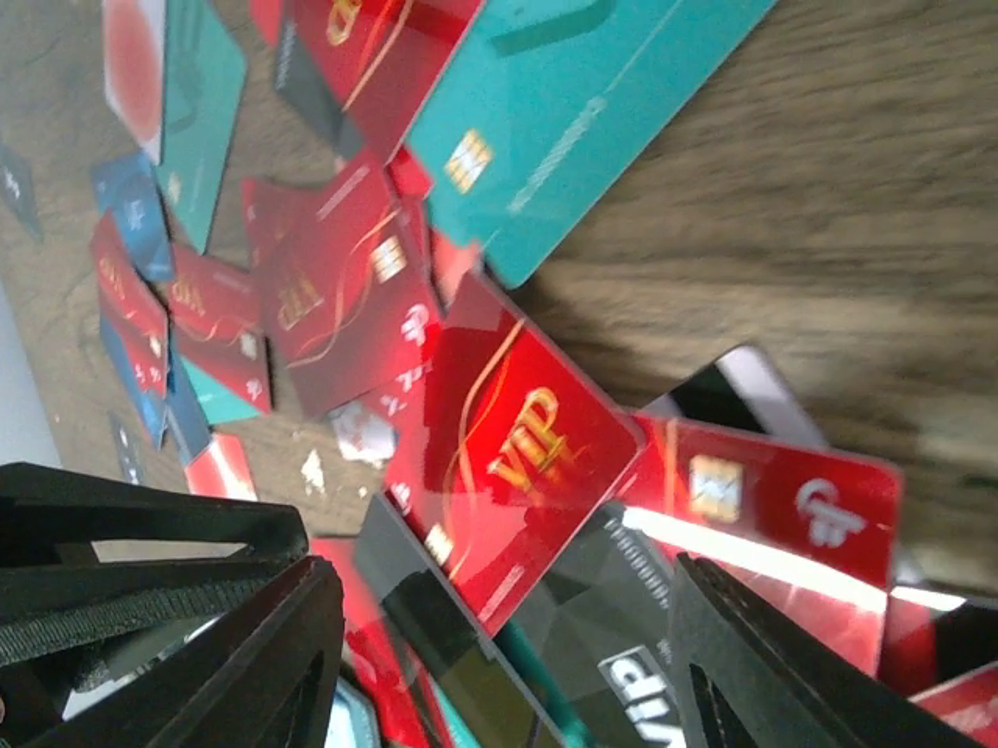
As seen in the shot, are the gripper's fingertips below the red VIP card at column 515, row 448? Yes.
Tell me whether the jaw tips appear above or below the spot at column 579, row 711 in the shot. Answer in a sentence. The jaw tips appear above the spot at column 579, row 711 in the shot.
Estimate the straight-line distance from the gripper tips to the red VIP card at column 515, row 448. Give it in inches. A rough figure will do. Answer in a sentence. The red VIP card at column 515, row 448 is located 2 inches from the end effector's fingertips.
